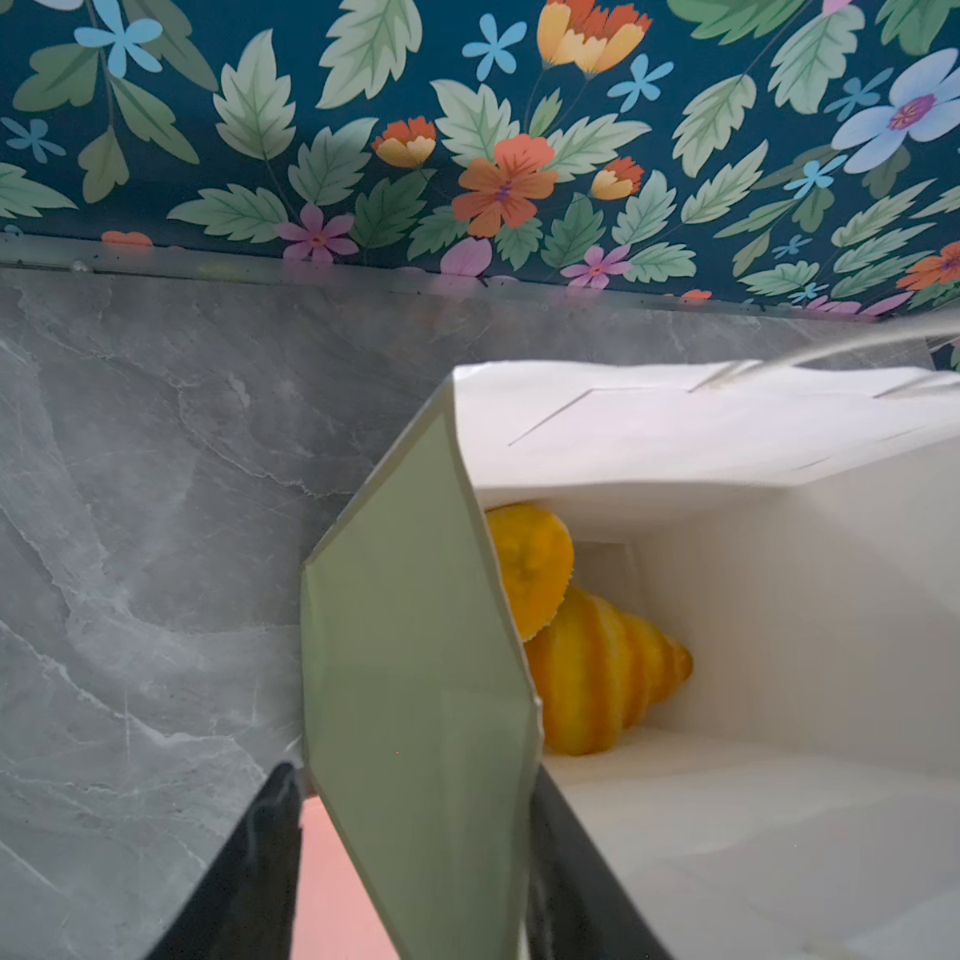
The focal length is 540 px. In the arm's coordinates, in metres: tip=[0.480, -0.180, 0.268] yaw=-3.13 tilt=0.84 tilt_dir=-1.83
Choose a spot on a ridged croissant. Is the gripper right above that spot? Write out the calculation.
Ridged croissant: pixel (608, 668)
Where the gripper would land: (282, 717)
Gap right in the image ≈ 0.140 m
Gap up in the image ≈ 0.023 m
Image right, in the arm's axes = (cos(yaw), sin(yaw)) = (cos(-3.13), sin(-3.13)) = (-1.000, -0.012)
Image up, in the arm's axes = (-sin(yaw), cos(yaw)) = (0.012, -1.000)
Move = gap right × image right + gap up × image up = 0.140 × (-1.000, -0.012) + 0.023 × (0.012, -1.000) = (-0.140, -0.025) m
Target = tip + move = (0.480, -0.180) + (-0.140, -0.025) = (0.340, -0.205) m
Length of the move = √((-0.140)² + (-0.025)²) = 0.142 m
Lined up (within 0.02 m)? 0.142 ≥ 0.02, so no
